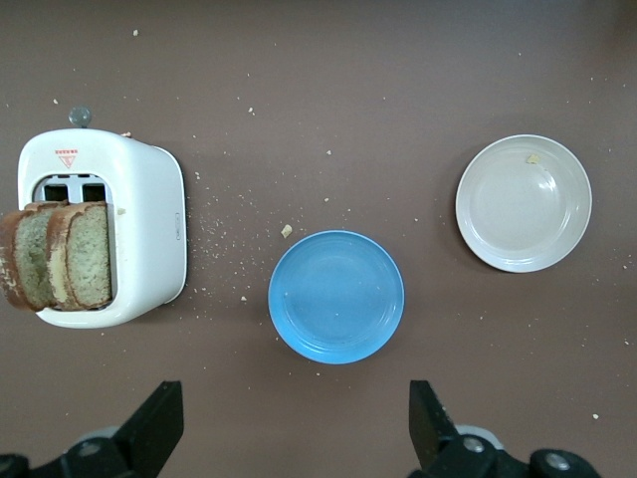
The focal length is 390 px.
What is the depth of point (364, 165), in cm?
57.3
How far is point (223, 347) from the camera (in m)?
0.594
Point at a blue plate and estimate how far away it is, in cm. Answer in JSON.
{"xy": [336, 293], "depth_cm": 58.2}
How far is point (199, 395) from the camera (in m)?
0.600
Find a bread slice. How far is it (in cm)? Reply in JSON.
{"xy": [78, 263], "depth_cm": 37.2}
